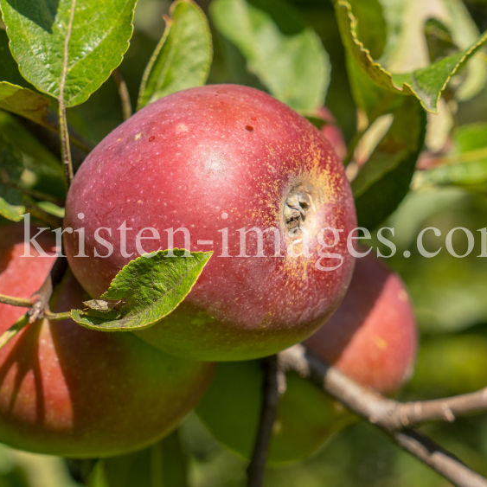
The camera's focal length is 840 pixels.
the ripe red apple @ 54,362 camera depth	0.218 meters
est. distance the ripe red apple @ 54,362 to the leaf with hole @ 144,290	0.051 meters
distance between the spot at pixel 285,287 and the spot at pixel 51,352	0.066 meters
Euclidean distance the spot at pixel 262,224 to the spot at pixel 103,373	0.063 meters
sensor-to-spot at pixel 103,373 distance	0.222 meters
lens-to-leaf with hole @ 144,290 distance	0.182 meters
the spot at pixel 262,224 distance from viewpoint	0.195 meters
